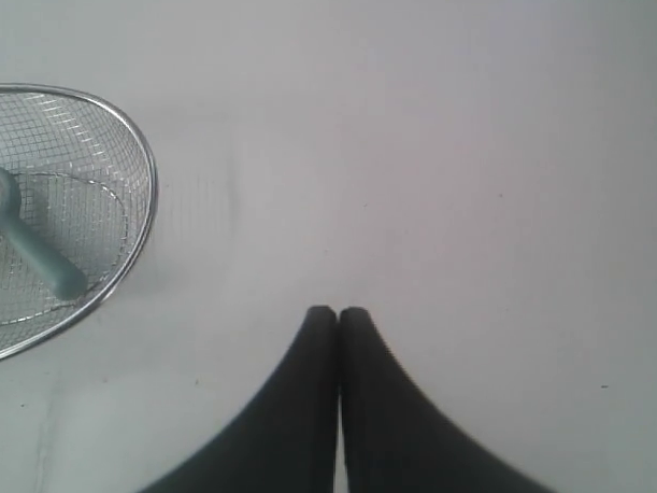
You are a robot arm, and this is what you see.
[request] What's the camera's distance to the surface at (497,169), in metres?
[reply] ~0.426 m
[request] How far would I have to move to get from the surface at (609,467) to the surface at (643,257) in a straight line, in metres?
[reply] ~0.148 m
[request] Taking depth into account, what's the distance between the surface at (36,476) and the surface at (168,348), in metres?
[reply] ~0.117 m
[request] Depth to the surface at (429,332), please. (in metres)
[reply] ~0.384 m
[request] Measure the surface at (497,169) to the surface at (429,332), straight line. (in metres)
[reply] ~0.145 m
